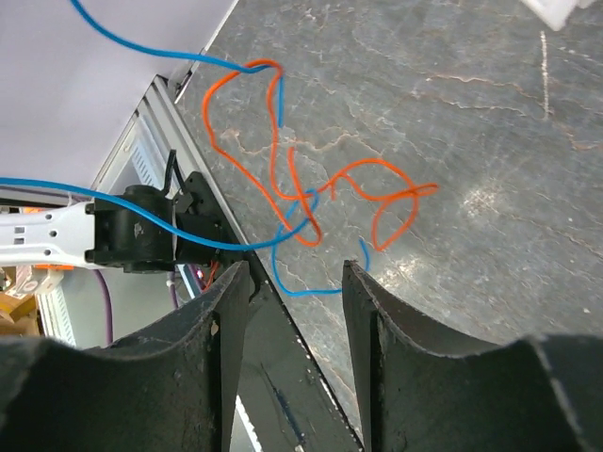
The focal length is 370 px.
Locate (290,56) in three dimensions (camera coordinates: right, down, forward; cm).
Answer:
(-1.1, -19.9, 42.8)

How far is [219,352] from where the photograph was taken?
92 millimetres

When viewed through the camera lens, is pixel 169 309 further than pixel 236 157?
Yes

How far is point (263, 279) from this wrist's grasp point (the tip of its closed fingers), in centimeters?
28.1

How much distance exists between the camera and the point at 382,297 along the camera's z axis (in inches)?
4.13

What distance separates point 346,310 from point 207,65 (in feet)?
1.598

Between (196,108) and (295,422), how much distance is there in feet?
1.402

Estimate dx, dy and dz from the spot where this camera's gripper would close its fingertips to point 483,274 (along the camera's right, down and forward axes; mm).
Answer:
(146, 19, 137)

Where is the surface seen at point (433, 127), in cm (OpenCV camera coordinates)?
(11.7, -8.6, 31.9)

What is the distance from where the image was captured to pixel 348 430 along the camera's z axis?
345mm

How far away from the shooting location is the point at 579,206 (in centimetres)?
25.3

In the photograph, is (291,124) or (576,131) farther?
(291,124)

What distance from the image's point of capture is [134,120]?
0.632 meters

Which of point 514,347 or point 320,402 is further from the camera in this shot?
point 320,402

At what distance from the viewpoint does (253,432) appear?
0.411m

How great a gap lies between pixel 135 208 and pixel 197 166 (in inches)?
6.79

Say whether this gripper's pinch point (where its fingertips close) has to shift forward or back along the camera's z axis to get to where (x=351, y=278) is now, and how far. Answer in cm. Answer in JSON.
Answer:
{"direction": "back", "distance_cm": 2.3}

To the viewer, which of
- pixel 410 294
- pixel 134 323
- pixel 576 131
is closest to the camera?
pixel 576 131

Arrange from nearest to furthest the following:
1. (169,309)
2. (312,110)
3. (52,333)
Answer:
(312,110), (169,309), (52,333)

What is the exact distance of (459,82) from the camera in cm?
31.0

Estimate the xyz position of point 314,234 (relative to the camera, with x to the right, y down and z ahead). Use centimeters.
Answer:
(1.5, 0.9, 38.7)

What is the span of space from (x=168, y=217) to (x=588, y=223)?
1.181ft

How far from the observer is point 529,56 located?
0.280 m

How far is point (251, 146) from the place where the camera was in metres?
0.455

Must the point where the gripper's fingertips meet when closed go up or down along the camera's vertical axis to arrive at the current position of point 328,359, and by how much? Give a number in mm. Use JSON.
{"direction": "down", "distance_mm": 114}

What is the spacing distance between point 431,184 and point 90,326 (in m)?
0.643

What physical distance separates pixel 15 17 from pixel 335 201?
1.526 feet
